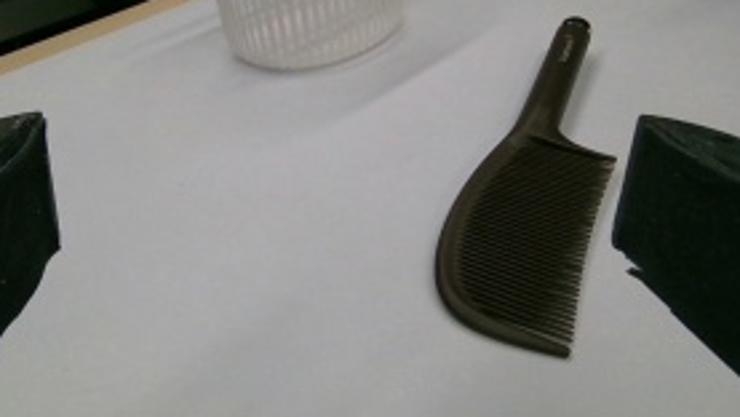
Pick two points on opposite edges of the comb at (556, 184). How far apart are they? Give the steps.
Actual span ≈ 4.9 cm
Endpoints: (480, 166), (602, 195)
Apparent span = √((602 - 480)² + (195 - 166)²) = 125 px
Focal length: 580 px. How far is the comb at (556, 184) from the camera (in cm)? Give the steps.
Distance = focal length × actual span / apparent span = 580 × 4.9 / 125 = 22.7 cm
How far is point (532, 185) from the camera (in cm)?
23.8
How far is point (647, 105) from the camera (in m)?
0.292
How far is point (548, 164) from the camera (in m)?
0.248
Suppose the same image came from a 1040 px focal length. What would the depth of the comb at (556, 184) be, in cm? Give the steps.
Distance = focal length × actual span / apparent span = 1040 × 4.9 / 125 = 40.8 cm
